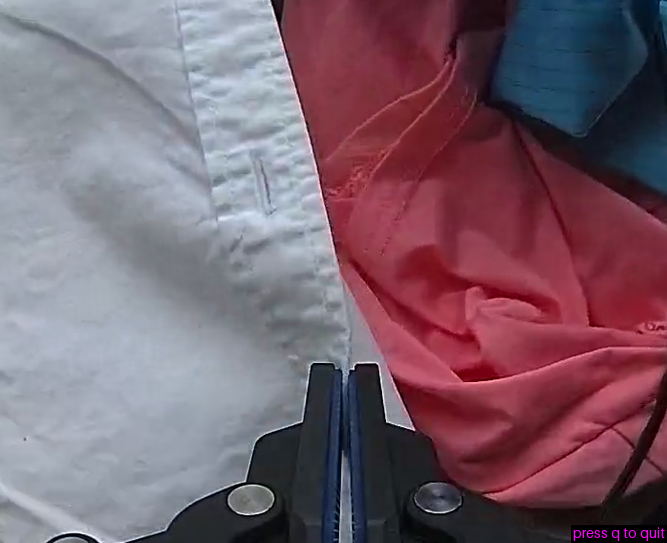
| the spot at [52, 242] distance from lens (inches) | 5 |
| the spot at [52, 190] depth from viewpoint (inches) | 5 |
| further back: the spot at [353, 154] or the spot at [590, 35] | spot at [353, 154] |
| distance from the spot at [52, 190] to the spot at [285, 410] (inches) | 3 |
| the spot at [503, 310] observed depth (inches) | 5 |
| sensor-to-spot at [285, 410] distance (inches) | 5 |
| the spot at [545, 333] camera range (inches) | 5 |
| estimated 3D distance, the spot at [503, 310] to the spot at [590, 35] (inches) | 3 |
